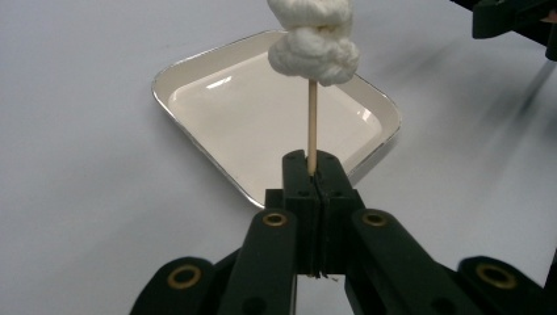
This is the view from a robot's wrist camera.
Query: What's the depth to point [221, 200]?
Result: 176 mm
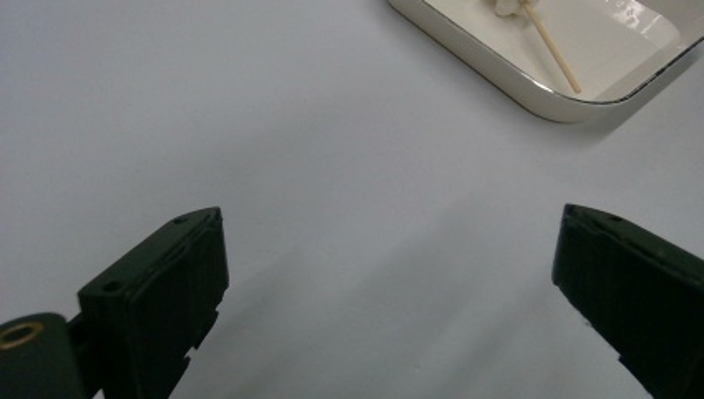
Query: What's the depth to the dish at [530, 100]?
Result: 161 mm
